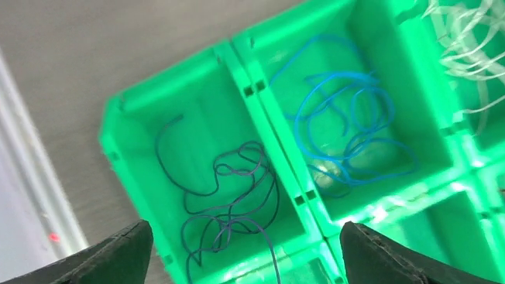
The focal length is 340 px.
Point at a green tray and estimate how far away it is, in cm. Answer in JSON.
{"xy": [359, 21], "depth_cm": 28.4}
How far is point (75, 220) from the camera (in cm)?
33.9
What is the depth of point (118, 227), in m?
0.339
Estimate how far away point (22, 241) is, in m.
0.360
